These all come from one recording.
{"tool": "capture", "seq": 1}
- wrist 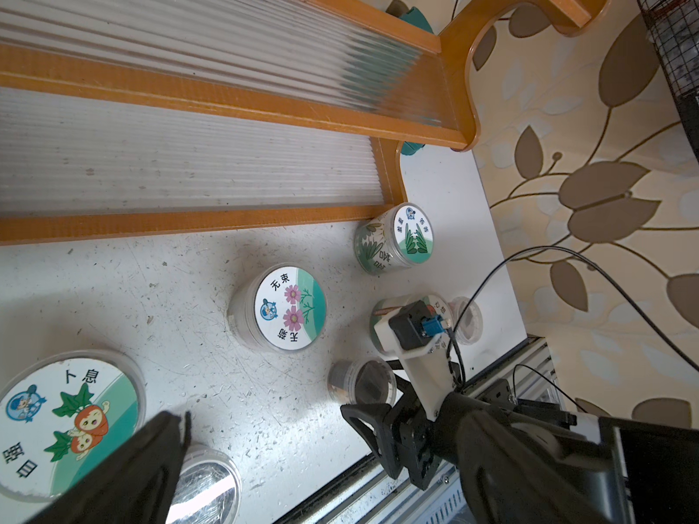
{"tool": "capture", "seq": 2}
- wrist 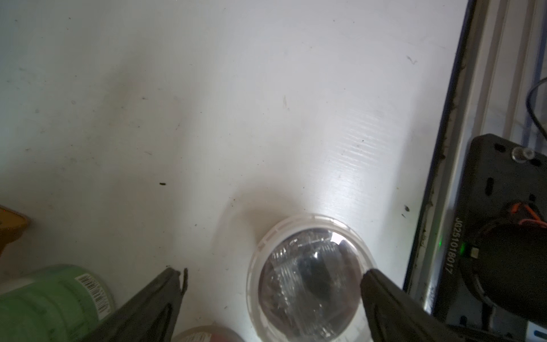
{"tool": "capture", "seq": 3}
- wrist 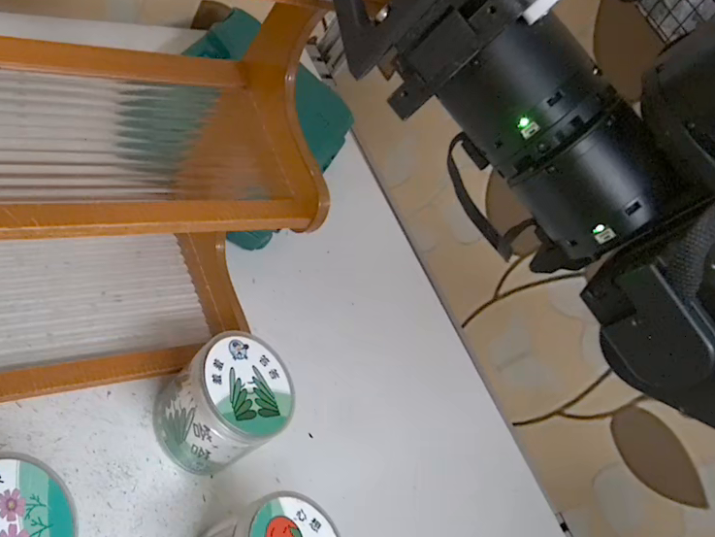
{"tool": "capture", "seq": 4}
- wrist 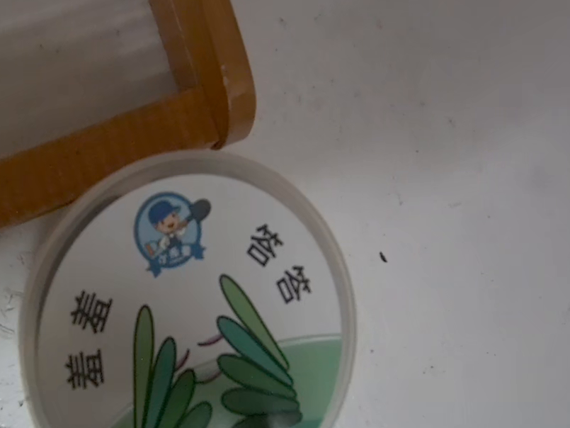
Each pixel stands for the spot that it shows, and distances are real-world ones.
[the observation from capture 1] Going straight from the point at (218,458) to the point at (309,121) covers 0.280 m.
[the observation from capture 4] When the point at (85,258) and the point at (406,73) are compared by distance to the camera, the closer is the point at (85,258).
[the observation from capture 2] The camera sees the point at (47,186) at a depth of 0.146 m.
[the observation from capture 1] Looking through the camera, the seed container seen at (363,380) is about 0.352 m away.
